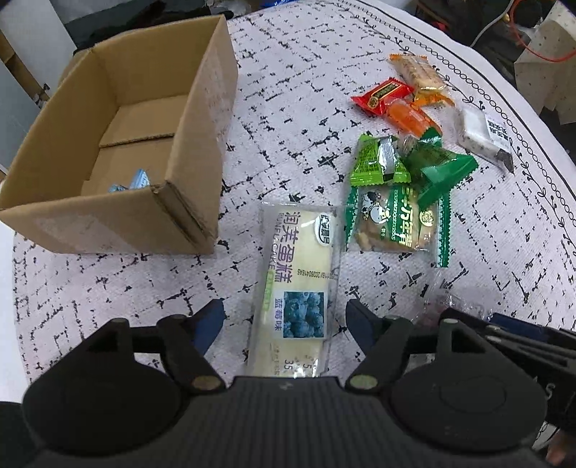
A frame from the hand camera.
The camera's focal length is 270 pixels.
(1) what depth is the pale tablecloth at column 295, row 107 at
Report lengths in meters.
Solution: 0.241 meters
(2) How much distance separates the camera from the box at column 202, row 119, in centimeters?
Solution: 14.3 centimeters
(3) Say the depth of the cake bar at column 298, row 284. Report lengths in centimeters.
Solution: 15.0 centimeters
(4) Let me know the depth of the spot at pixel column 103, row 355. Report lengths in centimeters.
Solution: 6.0 centimeters
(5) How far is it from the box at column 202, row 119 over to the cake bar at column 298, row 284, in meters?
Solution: 0.113 meters
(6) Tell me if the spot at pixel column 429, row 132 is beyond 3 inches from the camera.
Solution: yes
